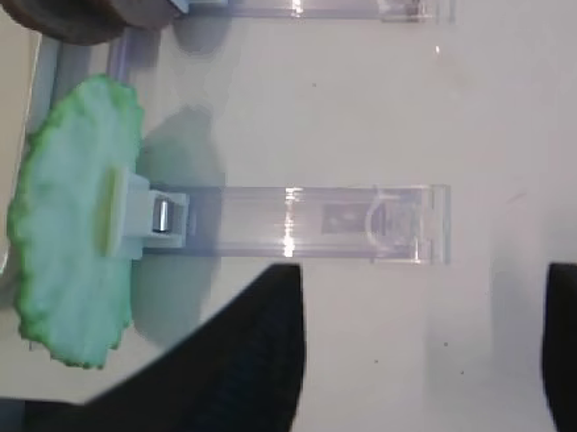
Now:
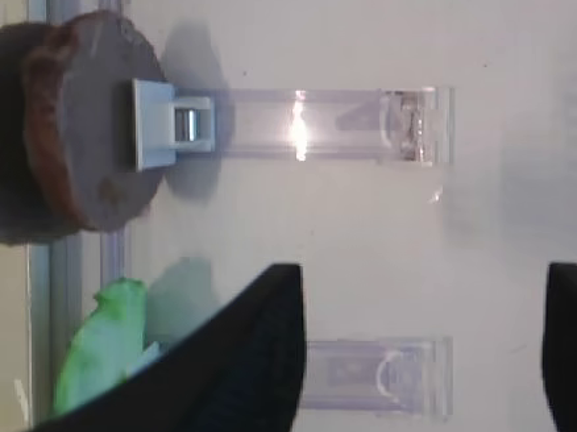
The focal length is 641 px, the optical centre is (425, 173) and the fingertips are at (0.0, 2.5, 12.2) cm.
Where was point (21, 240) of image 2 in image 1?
[34, 21]
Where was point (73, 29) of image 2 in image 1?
out of view
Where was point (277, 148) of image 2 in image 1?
[284, 8]
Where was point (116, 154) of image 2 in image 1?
out of view
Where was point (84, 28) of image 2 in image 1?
out of view
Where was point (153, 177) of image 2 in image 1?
[166, 7]
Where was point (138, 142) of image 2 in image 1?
out of view
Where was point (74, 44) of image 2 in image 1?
out of view
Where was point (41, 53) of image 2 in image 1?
out of view
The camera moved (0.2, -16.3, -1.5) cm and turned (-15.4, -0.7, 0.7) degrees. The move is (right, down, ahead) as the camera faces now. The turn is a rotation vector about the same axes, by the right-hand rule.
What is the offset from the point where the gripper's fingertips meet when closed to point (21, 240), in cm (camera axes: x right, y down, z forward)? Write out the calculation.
Match in image 1: (34, 21)
Lens distortion: small
Corrected for the turn = (34, 21) rotated by (15.4, 0.7, -0.7) degrees = (0, -171)
Shift in y = -171 − 240 = -411 px
Pixels from centre = -171 − 173 = -344 px
Depth = (focal length × move down − pixels from centre × move ahead) / shift = (641 × (-16.3) − (-344) × (-1.5)) / (-411) = (-10448.3 − 516) / (-411) = -10964.3 / (-411) = 26.7 cm
Right of the camera ≈ -16.6 cm
Down from the camera ≈ 2.7 cm
From the fingertips = (right, down, depth) − fingertips = (-16.6, 2.7, 26.7) − (0.0, 2.5, 12.2) = (-16.6, 0.2, 14.5) cm
Between the fingers? no
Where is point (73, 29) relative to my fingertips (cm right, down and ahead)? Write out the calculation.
Match in image 1: out of view, so can't triangulate
Estimated depth ≈ 24.6 cm
Right of the camera ≈ -13.3 cm
Down from the camera ≈ -5.5 cm
From the fingertips = (right, down, depth) − fingertips = (-13.3, -5.5, 24.6) − (0.0, 2.5, 12.2) = (-13.3, -8.0, 12.4) cm
Between the fingers? no
